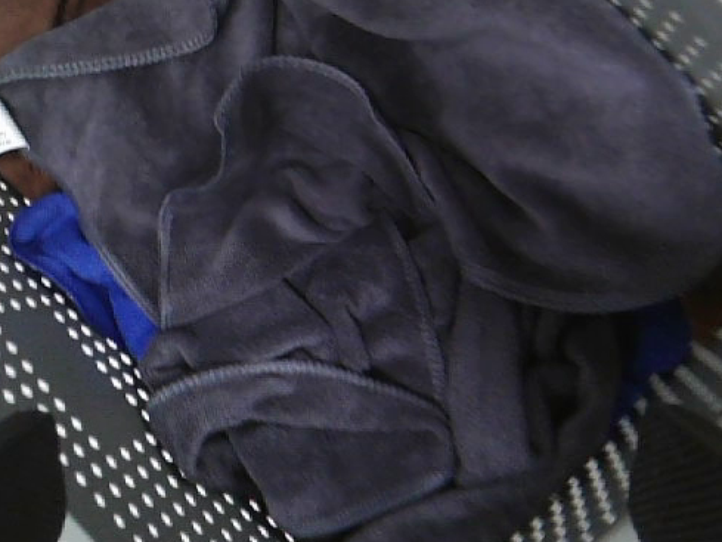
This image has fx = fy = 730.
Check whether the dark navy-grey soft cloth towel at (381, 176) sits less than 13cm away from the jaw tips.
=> No
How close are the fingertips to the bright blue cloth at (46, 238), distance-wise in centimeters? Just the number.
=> 27.1
